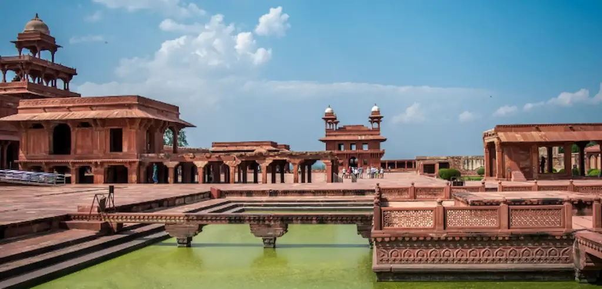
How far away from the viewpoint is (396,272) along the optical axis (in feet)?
26.2

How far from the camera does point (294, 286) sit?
8.20m

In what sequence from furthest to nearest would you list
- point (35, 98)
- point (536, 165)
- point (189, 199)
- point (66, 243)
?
point (35, 98) > point (536, 165) > point (189, 199) > point (66, 243)

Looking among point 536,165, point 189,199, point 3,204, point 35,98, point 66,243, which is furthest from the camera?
point 35,98

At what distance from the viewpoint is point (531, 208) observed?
802 cm

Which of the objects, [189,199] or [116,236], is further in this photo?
[189,199]

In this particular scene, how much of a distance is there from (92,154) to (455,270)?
26.6 m

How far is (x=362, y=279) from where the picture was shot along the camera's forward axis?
27.8ft

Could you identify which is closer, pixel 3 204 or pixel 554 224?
pixel 554 224

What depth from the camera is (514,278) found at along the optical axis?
7.88 meters

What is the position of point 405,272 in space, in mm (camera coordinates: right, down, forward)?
(1734, 2117, 7977)

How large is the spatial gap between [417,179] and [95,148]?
2062cm

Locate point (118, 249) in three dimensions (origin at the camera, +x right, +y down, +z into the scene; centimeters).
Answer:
(-390, 225, 1031)

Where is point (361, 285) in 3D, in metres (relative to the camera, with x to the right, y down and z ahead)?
(1.02, 2.37, 8.13)

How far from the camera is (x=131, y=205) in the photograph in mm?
13805

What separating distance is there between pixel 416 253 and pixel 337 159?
24.0 m

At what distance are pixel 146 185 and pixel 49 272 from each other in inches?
790

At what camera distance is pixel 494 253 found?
798 cm

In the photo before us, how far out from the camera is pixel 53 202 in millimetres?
15922

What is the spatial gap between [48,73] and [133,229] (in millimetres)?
31904

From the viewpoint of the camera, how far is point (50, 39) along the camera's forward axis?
38250 millimetres

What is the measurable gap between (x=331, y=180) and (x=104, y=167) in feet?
45.2

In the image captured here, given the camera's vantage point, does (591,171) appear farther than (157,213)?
Yes
